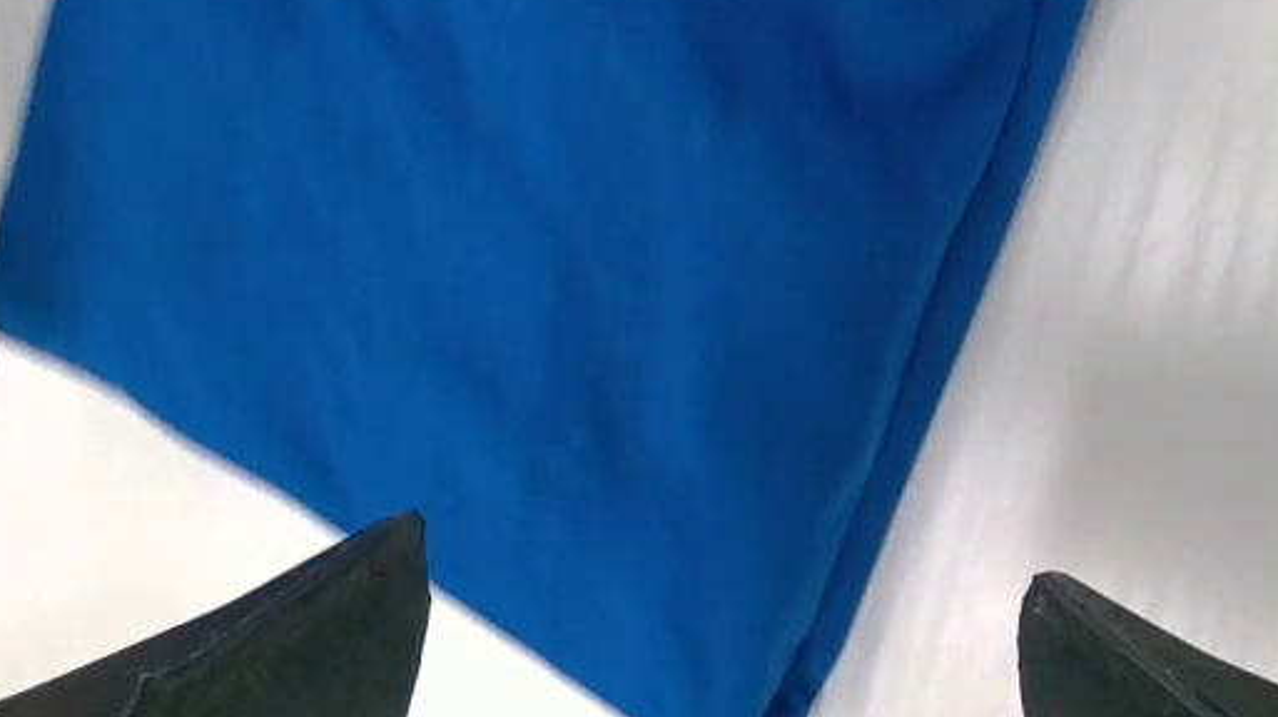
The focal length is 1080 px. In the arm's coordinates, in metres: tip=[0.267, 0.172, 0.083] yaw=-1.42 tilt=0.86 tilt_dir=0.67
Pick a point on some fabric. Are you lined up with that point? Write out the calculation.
Fabric: pixel (524, 163)
Going straight down, the gripper lands at: (886, 504)
Offset right in the image ≈ -0.080 m
Offset up in the image ≈ 0.066 m
Image right, in the arm's axes = (cos(yaw), sin(yaw)) = (cos(-1.42), sin(-1.42)) = (0.150, -0.989)
Image up, in the arm's axes = (-sin(yaw), cos(yaw)) = (0.989, 0.150)
Move = offset right × image right + offset up × image up = -0.080 × (0.150, -0.989) + 0.066 × (0.989, 0.150) = (0.053, 0.089) m
Goal = tip + move = (0.267, 0.172) + (0.053, 0.089) = (0.320, 0.261) m
Distance to move = √(0.053² + 0.089²) = 0.104 m
Lined up (within 0.02 m)? 0.104 ≥ 0.02, so no
